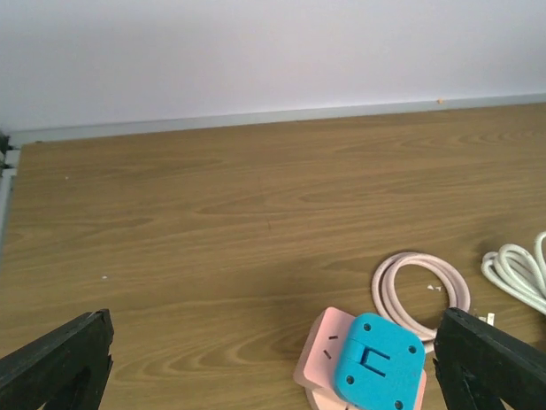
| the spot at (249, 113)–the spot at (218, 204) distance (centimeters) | 15.2 |
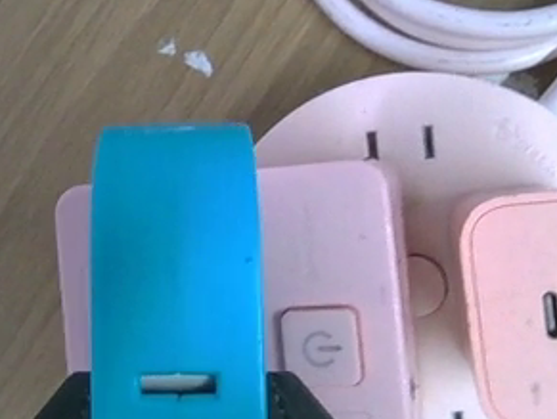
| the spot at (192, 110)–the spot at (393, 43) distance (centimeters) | 6.0 |
